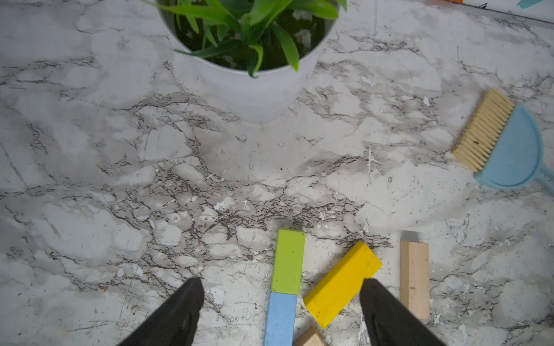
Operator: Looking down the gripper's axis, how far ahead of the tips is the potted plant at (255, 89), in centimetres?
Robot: I'd say 9.1 cm.
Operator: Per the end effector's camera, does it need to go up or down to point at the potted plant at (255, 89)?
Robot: The gripper should go up.
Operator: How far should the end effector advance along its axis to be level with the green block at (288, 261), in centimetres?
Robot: 8.4 cm from the fingertips.
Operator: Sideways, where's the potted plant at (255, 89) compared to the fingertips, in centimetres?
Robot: Just about 1.8 cm left.
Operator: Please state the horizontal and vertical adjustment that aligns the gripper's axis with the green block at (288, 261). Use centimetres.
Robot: You'd move 0.9 cm right and 8.1 cm down.
